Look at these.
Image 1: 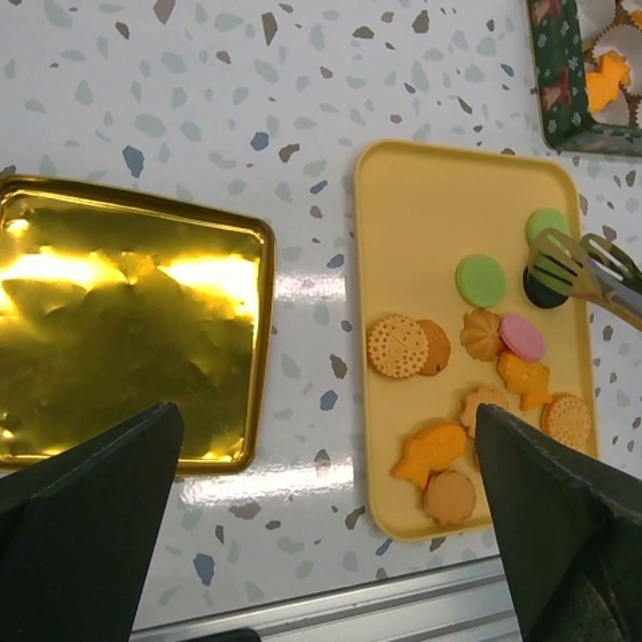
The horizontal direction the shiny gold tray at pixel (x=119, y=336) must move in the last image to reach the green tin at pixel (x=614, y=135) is right.
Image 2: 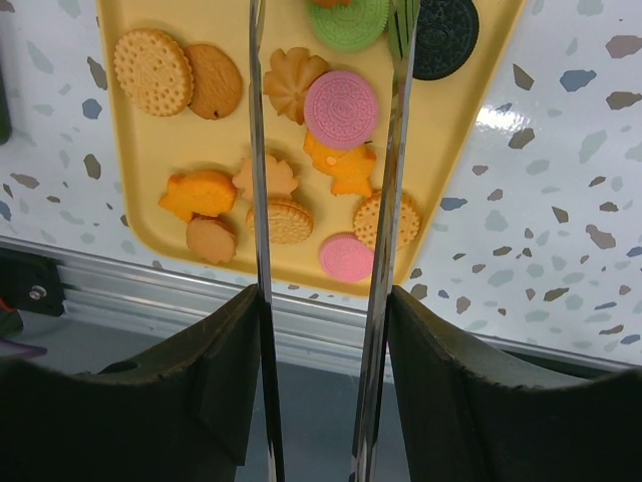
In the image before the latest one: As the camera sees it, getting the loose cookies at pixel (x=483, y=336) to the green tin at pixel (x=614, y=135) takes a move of 12.4 centimeters right, 17.5 centimeters up and 3.3 centimeters forward.
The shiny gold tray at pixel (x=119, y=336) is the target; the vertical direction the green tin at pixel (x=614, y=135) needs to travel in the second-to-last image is down.
